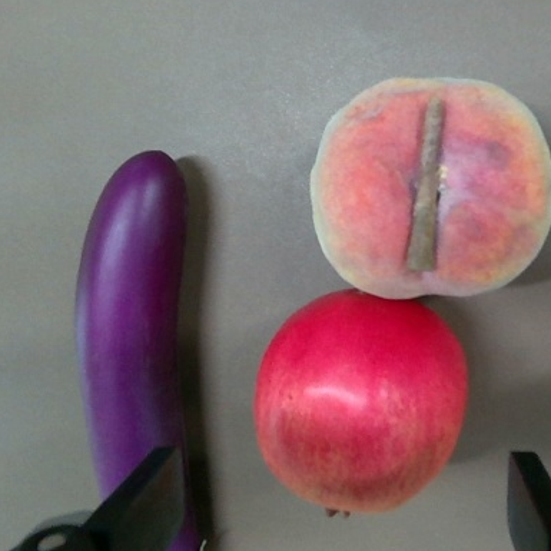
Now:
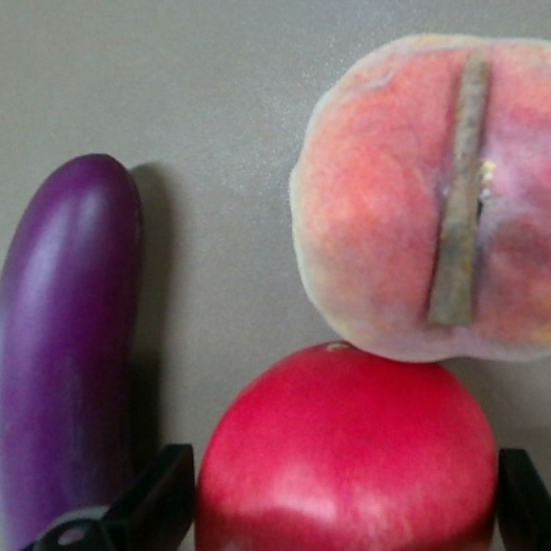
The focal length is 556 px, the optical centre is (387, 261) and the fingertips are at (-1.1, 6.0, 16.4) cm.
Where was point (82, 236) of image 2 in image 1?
[146, 214]
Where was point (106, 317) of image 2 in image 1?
[165, 274]
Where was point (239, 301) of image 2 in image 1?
[262, 262]
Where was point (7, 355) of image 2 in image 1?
[94, 302]
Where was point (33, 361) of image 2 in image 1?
[114, 307]
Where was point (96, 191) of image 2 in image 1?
[155, 179]
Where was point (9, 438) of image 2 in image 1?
[97, 364]
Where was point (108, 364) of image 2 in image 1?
[166, 310]
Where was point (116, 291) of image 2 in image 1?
[171, 255]
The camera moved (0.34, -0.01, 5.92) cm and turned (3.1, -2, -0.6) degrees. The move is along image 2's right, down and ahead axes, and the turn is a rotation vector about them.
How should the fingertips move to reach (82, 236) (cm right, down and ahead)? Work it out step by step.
Same point in image 1: (146, 214)
Lens distortion: small
Corrected for the turn = (146, 214) rotated by (-3.1, 2, 0.6) degrees = (170, 242)
Parallax in x = 170 - 82 = 88 px
Pixels from centre = 170 - 387 = -217 px
Depth = (focal length · move right - pixels from centre · move ahead) / parallax = (556 · 0.34 - (-217) · 5.92) / 88 = (189.04 - (-1284.64)) / 88 = 1473.68 / 88 = 16.7 cm
Right of the camera = (x - centre x) · depth / focal length = (82 - 387) · 16.7 / 556 = -9.2 cm
Down from the camera = (y - centre y) · depth / focal length = (236 - 261) · 16.7 / 556 = -0.8 cm
From the fingertips = (right, down, depth) - fingertips = (-9.2, -0.8, 16.7) - (-1.1, 6.0, 16.4) = (-8.1, -6.8, 0.3) cm
Would the fingertips close on that exact spot? no
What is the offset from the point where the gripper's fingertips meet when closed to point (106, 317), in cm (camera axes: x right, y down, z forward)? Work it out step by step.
Same point in image 1: (165, 274)
Lens distortion: small
Corrected for the turn = (165, 274) rotated by (-3.1, 2, 0.6) degrees = (186, 302)
Parallax in x = 186 - 106 = 80 px
Pixels from centre = 186 - 387 = -201 px
Depth = (focal length · move right - pixels from centre · move ahead) / parallax = (556 · 0.34 - (-201) · 5.92) / 80 = (189.04 - (-1189.92)) / 80 = 1378.96 / 80 = 17.2 cm
Right of the camera = (x - centre x) · depth / focal length = (106 - 387) · 17.2 / 556 = -8.7 cm
Down from the camera = (y - centre y) · depth / focal length = (317 - 261) · 17.2 / 556 = 1.7 cm
From the fingertips = (right, down, depth) - fingertips = (-8.7, 1.7, 17.2) - (-1.1, 6.0, 16.4) = (-7.6, -4.3, 0.8) cm
Would the fingertips close on that exact spot? no
